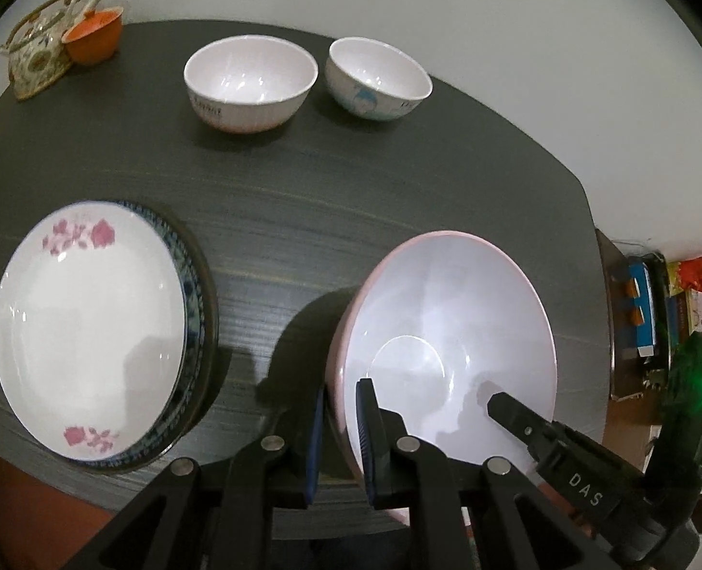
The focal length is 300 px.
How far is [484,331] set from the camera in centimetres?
18.8

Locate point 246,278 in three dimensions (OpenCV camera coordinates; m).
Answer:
(-0.075, -0.005, 0.205)

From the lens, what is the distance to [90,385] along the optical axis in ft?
0.435

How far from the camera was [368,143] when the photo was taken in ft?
0.893

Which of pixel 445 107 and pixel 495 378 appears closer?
pixel 495 378

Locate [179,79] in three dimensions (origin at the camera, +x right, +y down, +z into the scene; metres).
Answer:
(-0.178, -0.224, 0.220)

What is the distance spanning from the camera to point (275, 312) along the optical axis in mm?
207

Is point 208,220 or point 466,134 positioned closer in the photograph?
point 208,220

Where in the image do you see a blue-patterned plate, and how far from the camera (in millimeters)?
[195, 288], 159 millimeters

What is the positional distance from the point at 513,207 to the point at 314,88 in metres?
0.278

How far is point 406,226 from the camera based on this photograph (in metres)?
0.263

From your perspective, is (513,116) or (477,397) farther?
(513,116)

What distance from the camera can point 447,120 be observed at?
33.1 centimetres

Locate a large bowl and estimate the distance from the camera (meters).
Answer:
[441,311], 0.189 meters

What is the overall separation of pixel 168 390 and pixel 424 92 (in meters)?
0.337

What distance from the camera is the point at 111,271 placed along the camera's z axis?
0.153 m

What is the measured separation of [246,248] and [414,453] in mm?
184

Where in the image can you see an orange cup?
(94, 34)

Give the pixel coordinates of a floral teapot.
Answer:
(39, 46)

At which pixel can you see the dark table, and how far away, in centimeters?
[296, 205], 23.1 centimeters

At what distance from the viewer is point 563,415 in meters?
0.305

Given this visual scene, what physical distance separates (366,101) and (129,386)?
0.968 feet
